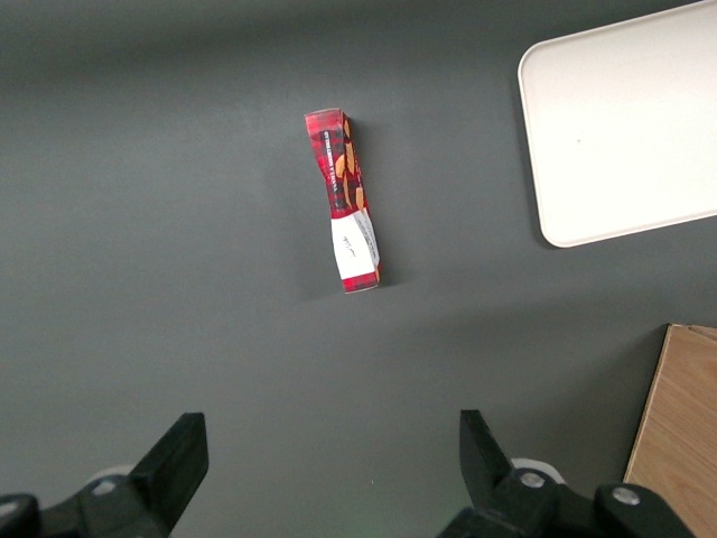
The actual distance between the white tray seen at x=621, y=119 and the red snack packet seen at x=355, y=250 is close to 39.0cm.
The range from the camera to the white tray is 56.2cm.
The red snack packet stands 10.9cm high.
